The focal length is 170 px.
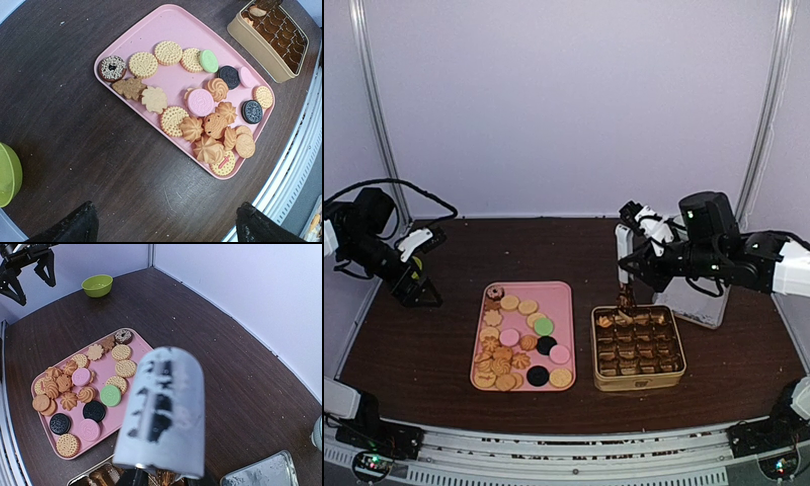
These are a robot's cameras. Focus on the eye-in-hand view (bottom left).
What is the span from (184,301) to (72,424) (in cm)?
49.9

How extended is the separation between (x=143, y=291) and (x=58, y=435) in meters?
0.526

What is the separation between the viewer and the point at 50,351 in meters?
0.397

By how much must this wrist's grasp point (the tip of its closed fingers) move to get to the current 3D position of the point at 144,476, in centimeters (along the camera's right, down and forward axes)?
(-1.0, -0.6, -2.9)

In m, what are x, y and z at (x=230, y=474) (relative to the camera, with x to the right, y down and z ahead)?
(0.126, 0.208, 0.260)

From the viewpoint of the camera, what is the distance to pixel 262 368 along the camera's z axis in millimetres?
419

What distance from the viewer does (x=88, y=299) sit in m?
0.541

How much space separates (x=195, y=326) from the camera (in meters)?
0.488

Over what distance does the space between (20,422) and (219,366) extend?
0.502 metres

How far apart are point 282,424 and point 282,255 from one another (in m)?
0.431

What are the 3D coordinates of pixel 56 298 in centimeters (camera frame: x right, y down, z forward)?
(-43.9, -26.5, 56.8)

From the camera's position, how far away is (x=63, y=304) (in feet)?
1.710

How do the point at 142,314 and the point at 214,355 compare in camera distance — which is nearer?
the point at 214,355

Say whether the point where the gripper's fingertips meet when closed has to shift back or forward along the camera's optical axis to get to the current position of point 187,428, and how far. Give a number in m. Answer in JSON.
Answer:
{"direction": "back", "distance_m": 0.022}

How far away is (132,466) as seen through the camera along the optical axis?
0.206ft

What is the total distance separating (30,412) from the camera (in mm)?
297

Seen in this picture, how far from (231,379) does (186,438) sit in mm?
358

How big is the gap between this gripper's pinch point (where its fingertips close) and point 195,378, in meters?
0.049

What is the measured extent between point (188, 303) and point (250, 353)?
26.9 centimetres

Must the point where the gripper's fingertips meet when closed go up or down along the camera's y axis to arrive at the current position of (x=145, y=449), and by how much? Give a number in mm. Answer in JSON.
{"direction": "up", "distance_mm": 20}

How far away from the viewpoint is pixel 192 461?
6.4cm

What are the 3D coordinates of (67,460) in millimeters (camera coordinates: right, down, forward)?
(-185, 185, 256)

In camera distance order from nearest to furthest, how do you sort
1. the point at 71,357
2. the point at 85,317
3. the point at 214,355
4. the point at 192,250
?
the point at 71,357 → the point at 214,355 → the point at 85,317 → the point at 192,250

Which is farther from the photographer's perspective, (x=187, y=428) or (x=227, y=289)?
(x=227, y=289)

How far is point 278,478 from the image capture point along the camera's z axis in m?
0.251

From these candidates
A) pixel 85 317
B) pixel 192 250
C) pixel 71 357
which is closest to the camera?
pixel 71 357

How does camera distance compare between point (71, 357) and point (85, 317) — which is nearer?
point (71, 357)
